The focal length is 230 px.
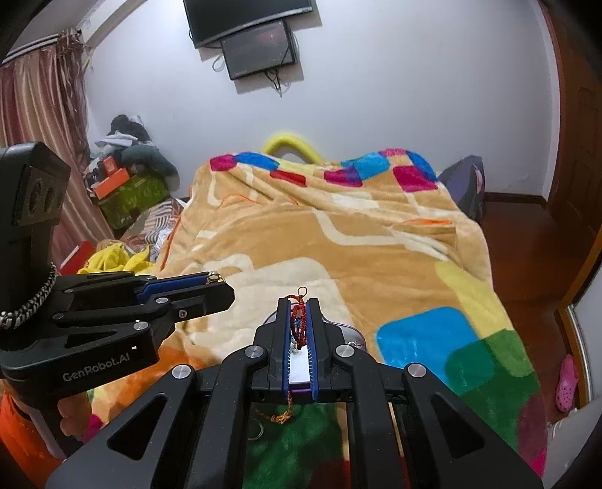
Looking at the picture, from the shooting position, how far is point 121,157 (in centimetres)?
120.1

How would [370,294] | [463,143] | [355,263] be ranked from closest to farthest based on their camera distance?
[370,294]
[355,263]
[463,143]

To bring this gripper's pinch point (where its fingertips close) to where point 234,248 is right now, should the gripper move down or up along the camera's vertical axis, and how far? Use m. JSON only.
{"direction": "up", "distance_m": 0.038}

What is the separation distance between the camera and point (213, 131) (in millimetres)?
1340

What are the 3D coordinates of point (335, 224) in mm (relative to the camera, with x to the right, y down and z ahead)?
(64, -37, 353)

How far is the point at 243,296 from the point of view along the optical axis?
0.966ft

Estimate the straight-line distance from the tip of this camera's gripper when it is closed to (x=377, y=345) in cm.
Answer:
12.1

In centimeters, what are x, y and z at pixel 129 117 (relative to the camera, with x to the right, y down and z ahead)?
(-132.0, -105.5, 130.1)

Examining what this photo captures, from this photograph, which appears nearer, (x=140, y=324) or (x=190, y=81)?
(x=140, y=324)

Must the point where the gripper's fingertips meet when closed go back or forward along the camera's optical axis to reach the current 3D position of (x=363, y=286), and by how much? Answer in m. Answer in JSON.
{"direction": "forward", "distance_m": 0.131}

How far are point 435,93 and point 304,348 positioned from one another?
4.829 ft

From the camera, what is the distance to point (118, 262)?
23.73 inches

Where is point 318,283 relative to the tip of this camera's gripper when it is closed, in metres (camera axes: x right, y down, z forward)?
(0.030, 0.006, 0.158)

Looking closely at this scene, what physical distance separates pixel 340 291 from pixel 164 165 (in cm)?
171.3

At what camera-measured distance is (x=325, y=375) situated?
0.070 metres

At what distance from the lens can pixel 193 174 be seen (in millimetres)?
1580

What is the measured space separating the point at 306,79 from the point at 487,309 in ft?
4.382

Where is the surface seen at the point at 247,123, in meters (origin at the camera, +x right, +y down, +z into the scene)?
(-0.282, -0.780, 1.277)

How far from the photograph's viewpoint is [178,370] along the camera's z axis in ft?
0.208

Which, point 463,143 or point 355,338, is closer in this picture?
point 355,338

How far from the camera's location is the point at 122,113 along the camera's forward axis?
1.272 metres

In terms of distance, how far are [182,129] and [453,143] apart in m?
1.791

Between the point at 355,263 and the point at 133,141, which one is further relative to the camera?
the point at 133,141

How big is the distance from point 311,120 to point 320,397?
1394mm

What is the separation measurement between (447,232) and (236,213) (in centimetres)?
45.8

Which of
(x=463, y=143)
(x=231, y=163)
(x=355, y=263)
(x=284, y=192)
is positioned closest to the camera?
(x=355, y=263)

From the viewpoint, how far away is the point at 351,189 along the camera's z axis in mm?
620
